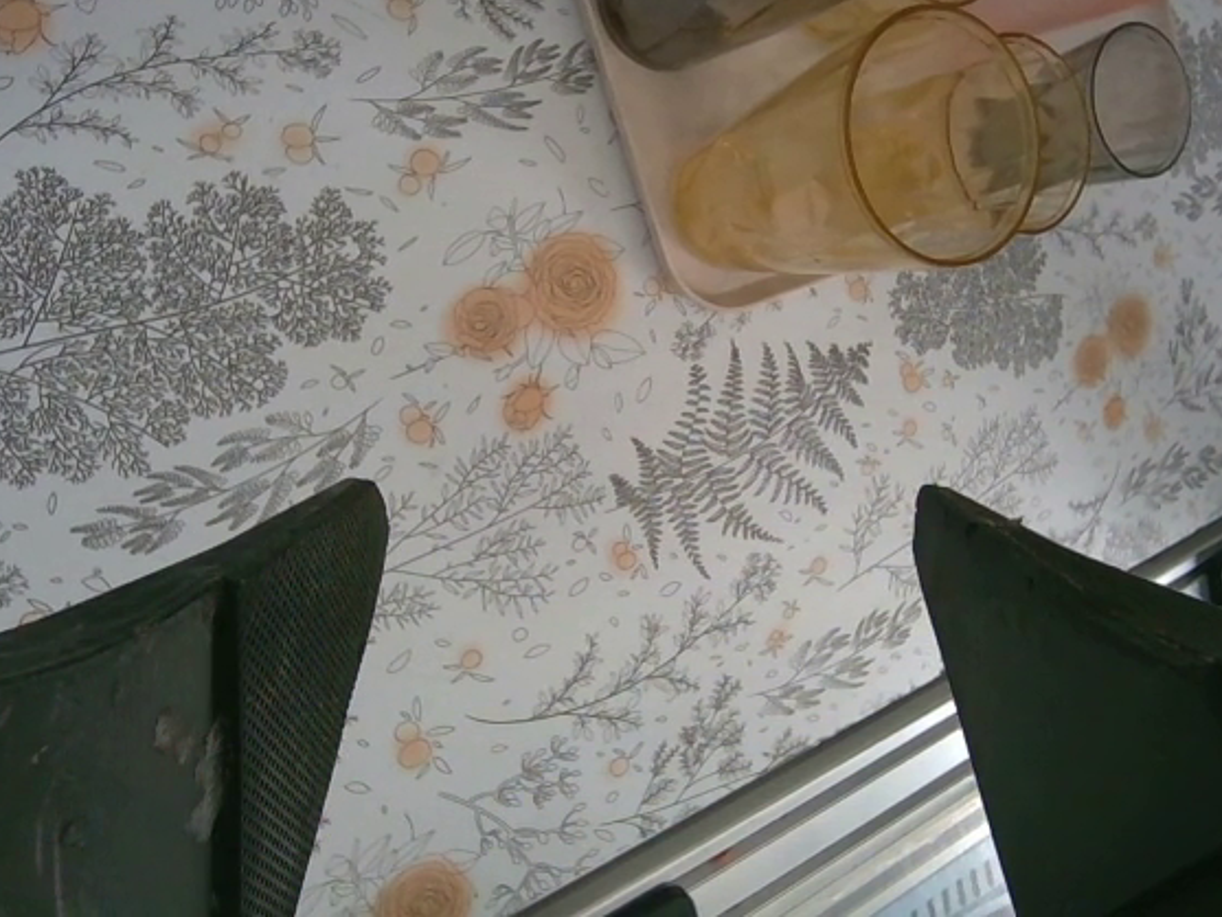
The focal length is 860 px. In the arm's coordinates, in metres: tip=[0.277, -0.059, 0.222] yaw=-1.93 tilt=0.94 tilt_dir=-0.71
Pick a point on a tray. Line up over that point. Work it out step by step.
Tray: at (670, 115)
Where the gripper would land: (424, 437)
Error right in the image ≈ 0.106 m
Error up in the image ≈ 0.141 m
Image right, in the arm's axes = (cos(yaw), sin(yaw)) = (cos(-1.93), sin(-1.93)) = (-0.352, -0.936)
Image up, in the arm's axes = (-sin(yaw), cos(yaw)) = (0.936, -0.352)
Move = error right * image right + error up * image up = 0.106 * (-0.352, -0.936) + 0.141 * (0.936, -0.352) = (0.095, -0.149) m
Target = tip + move = (0.277, -0.059) + (0.095, -0.149) = (0.372, -0.208) m
Distance to move = sqrt(0.095^2 + (-0.149)^2) = 0.177 m
Lined up before the move (within 0.02 m)? 0.177 >= 0.02, so no
